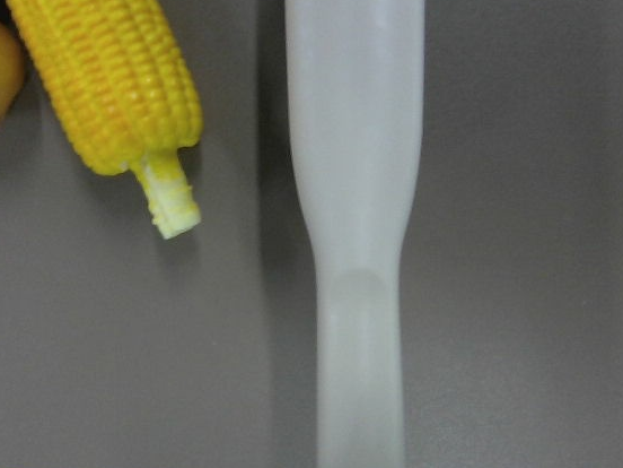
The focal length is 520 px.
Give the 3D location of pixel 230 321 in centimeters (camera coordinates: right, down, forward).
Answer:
(-3.7, 4.1, 24.3)

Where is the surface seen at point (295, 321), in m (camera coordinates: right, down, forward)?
(-0.008, 0.040, 0.241)

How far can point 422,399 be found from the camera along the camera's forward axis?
0.803ft

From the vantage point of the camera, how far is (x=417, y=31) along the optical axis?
5.79 inches

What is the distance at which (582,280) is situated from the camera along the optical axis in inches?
9.11

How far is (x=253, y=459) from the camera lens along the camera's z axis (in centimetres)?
25.4

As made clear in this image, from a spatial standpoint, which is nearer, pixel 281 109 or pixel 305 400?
pixel 281 109

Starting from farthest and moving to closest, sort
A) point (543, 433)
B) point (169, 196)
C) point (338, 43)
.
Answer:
1. point (543, 433)
2. point (169, 196)
3. point (338, 43)

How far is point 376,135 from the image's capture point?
14.2 centimetres

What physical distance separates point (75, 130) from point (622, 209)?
0.737 ft

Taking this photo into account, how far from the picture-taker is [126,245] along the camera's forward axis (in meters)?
0.24

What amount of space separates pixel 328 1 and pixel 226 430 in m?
0.20

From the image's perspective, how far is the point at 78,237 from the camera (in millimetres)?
240

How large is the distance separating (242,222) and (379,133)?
0.11 metres

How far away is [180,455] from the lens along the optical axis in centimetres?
25.6

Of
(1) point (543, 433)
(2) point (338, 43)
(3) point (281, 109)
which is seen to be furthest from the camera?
(1) point (543, 433)

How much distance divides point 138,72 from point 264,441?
0.575ft

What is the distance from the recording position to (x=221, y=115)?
0.23 meters

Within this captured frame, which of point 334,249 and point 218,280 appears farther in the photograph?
point 218,280

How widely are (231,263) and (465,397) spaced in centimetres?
12.5

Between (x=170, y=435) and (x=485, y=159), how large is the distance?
0.641 ft

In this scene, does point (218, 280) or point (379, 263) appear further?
point (218, 280)

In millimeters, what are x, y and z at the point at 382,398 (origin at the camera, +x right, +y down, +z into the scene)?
(19, 45, 144)
